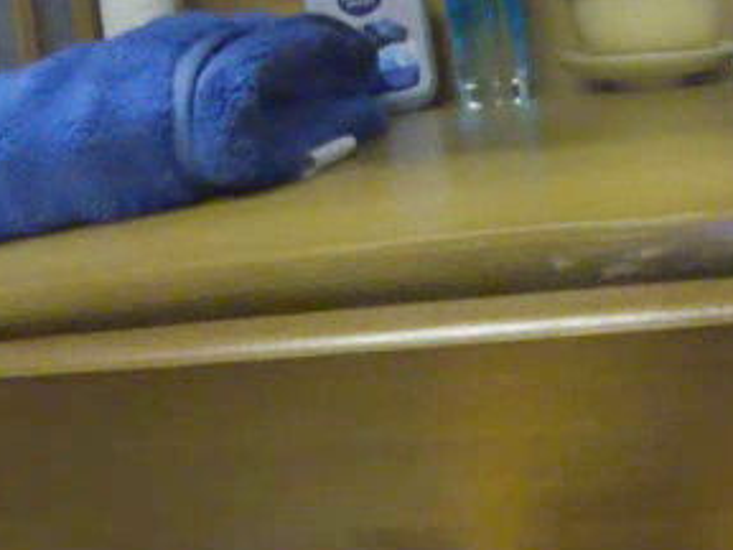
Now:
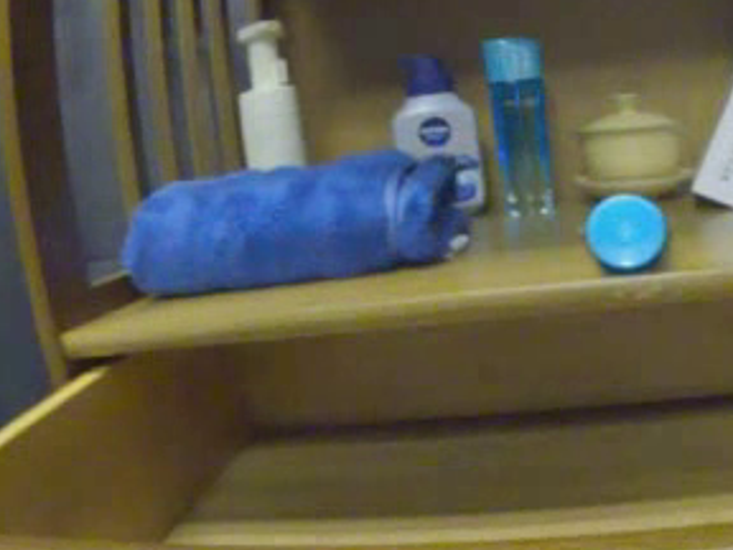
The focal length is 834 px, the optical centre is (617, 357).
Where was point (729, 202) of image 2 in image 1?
out of view
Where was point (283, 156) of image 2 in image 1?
[152, 45]
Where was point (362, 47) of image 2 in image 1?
out of view
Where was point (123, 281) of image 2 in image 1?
out of view
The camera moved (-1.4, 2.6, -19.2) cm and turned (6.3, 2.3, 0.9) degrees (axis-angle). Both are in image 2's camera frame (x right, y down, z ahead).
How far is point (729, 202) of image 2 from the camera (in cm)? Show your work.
In image 1: out of view, so can't triangulate
Estimated depth ≈ 50.0 cm
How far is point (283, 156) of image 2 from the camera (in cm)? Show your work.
In image 1: (152, 45)
Lens distortion: too large to triangulate
Estimated depth ≈ 55.1 cm
